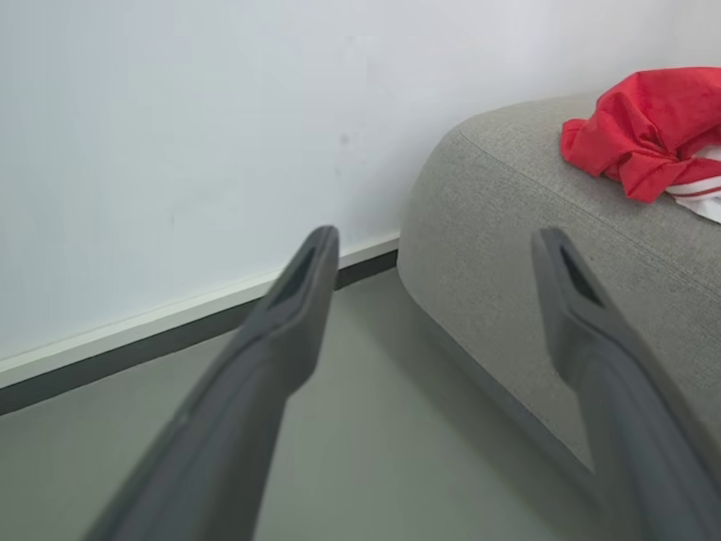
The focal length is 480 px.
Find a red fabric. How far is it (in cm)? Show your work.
Location: (673, 110)
Edges: (672, 69), (676, 184)
Size in the image = √((676 − 672)² + (184 − 69)²) = 115 px
Real size ≈ 10.2 cm
Depth = focal length × real size / size in the image = 480 × 10.2 / 115 = 42.6 cm
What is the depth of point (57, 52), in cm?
38.2
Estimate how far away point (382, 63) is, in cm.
60.1
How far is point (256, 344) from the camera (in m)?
0.082
